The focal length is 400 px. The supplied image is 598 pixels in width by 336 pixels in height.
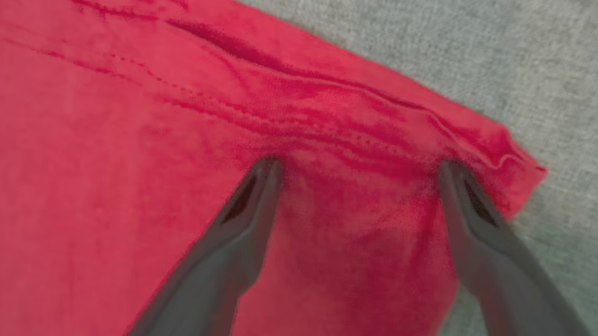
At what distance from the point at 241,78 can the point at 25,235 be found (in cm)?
9.0

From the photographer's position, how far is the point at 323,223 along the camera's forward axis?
0.103 meters

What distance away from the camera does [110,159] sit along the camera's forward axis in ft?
0.394

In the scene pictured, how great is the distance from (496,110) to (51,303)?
0.468 feet

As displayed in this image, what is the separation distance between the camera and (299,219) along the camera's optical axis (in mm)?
105

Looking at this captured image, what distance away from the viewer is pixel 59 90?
0.121 meters

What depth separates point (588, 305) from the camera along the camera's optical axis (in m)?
0.084

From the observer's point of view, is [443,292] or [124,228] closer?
[443,292]

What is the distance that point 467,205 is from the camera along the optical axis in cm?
7.9

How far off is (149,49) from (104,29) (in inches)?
0.62

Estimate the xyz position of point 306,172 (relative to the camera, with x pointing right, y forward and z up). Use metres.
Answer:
(0.002, 0.102, -0.001)

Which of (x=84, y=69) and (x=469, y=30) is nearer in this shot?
(x=469, y=30)

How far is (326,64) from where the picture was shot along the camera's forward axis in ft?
0.303

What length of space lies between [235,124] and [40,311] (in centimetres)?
9.4

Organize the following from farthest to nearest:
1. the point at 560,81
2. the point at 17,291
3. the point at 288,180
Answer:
the point at 17,291 → the point at 288,180 → the point at 560,81

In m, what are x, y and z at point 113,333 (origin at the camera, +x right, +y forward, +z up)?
(-0.056, 0.132, -0.050)

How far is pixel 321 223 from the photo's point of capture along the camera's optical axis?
10.3 centimetres

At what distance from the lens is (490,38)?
79 mm

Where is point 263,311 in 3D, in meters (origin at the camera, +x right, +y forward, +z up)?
(-0.009, 0.112, -0.038)

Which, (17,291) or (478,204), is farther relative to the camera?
(17,291)

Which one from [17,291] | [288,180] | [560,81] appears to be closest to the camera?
[560,81]

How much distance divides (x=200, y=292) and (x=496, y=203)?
0.062 meters

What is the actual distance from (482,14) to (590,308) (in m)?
0.068
